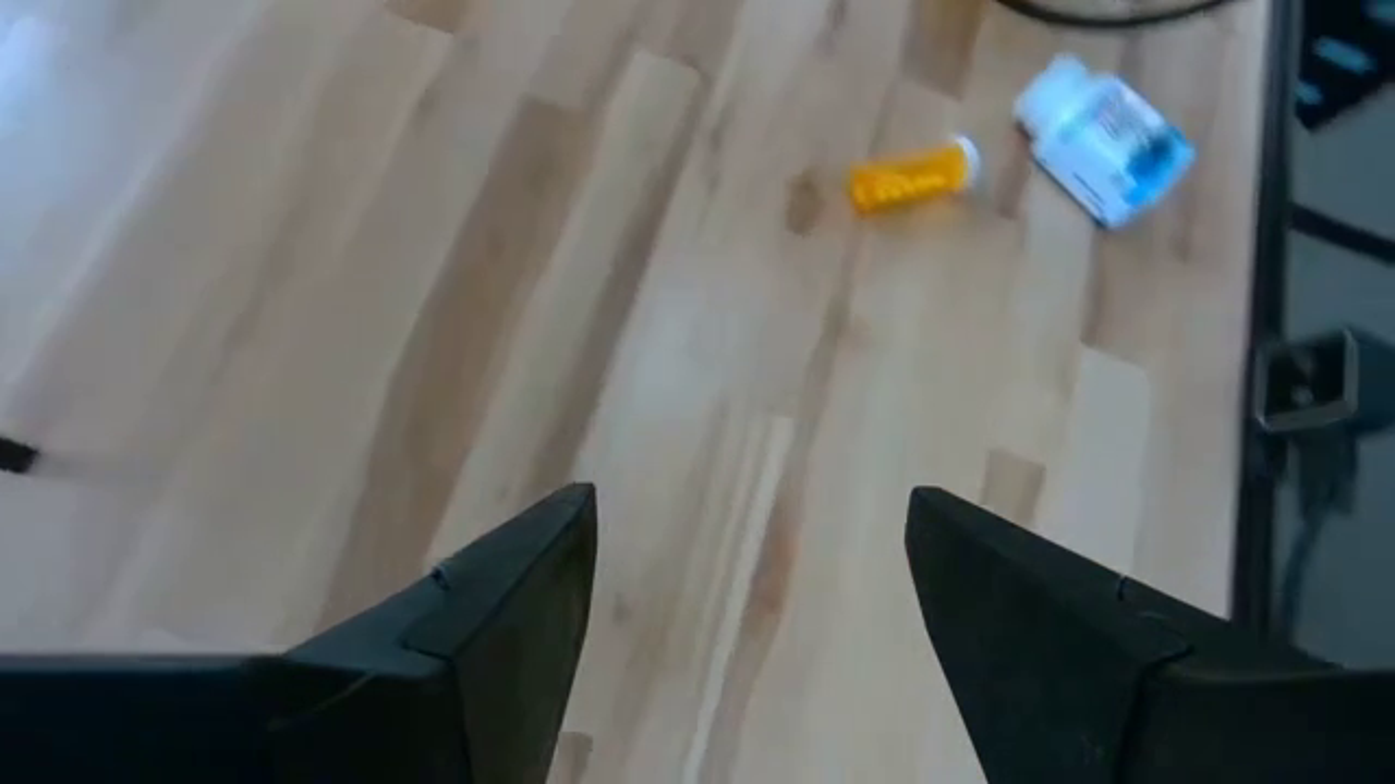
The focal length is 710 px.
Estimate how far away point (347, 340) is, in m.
0.31
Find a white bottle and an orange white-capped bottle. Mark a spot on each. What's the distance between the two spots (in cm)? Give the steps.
White bottle: pixel (1112, 151), depth ≈ 35.0 cm
Orange white-capped bottle: pixel (888, 184), depth ≈ 35.2 cm
Offset across the image ≈ 11.4 cm
Depth offset = 35.2 - 35.0 = 0.2 cm
Distance = √(offset across the image² + depth offset²) = √(11.4² + 0.2²) = 11.4 cm
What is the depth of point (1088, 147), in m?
0.35
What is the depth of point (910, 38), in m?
0.40
